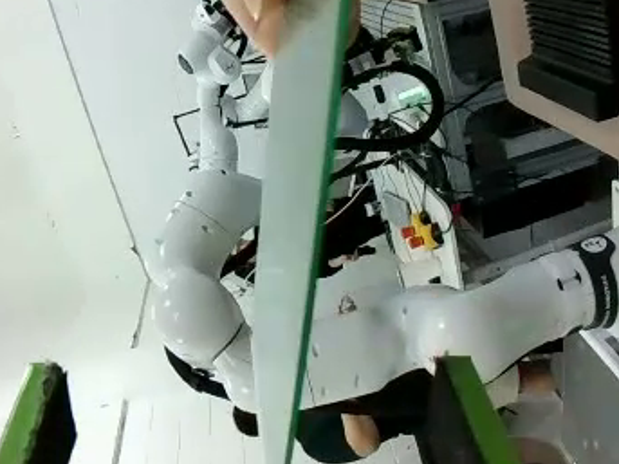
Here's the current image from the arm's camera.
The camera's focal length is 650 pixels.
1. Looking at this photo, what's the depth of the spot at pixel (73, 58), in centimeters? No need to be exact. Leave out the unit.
481
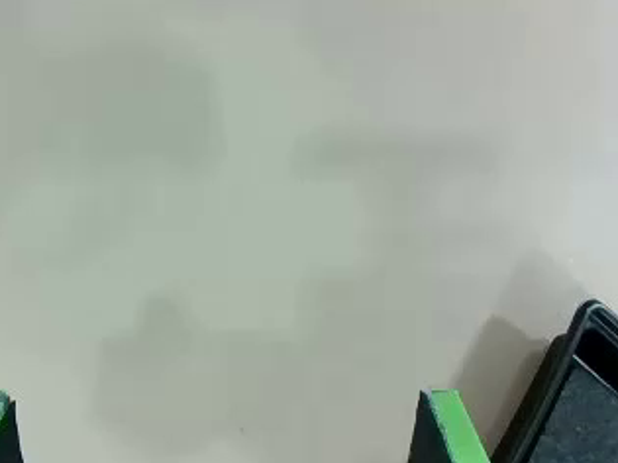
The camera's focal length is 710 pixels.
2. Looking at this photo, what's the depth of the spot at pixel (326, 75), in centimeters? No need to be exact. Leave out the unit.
28
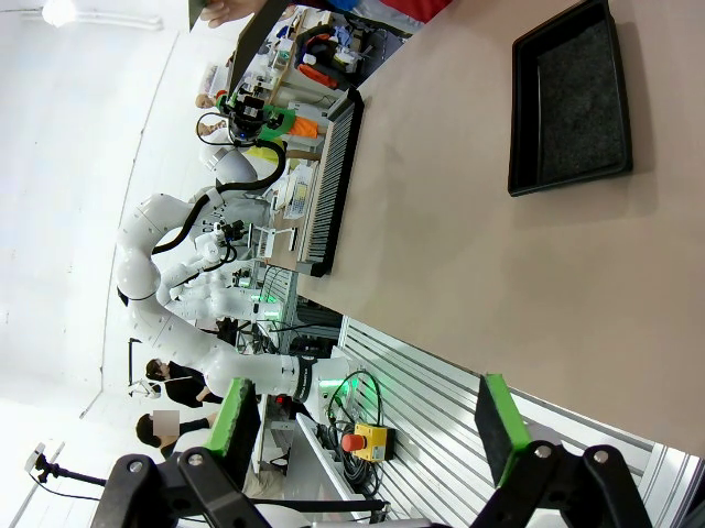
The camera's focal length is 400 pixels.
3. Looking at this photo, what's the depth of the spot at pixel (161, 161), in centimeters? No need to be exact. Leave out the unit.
475
